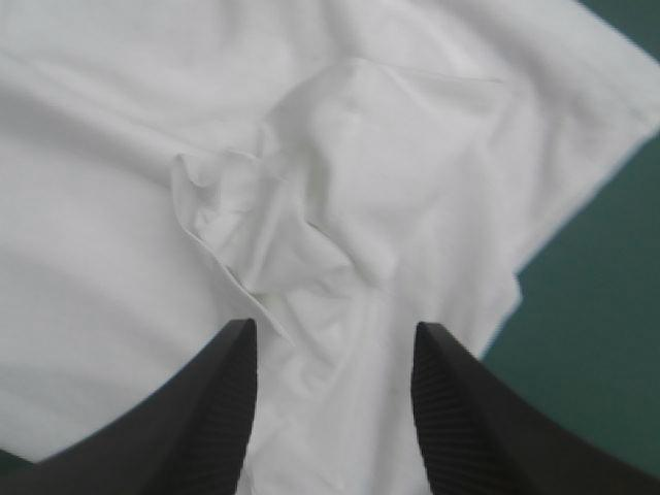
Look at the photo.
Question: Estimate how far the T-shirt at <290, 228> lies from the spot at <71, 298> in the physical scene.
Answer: About 12.2 cm

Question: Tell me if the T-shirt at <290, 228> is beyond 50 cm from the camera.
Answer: No

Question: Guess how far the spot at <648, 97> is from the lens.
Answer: About 23.5 cm

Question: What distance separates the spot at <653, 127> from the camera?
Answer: About 23.7 cm

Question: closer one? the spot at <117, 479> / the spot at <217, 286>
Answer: The spot at <117, 479>

